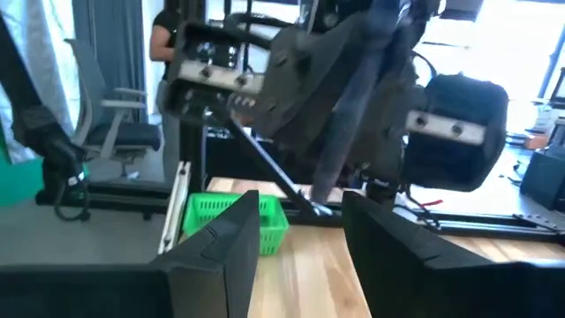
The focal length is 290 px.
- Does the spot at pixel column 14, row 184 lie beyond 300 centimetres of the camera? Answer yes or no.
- no
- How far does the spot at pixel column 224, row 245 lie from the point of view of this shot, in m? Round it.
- 0.07 metres
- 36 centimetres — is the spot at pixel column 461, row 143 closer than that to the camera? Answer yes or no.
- yes
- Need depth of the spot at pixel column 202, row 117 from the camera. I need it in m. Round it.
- 0.16 metres
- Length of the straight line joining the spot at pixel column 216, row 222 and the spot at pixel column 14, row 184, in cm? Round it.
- 269 centimetres
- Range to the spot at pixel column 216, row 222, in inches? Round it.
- 3 inches
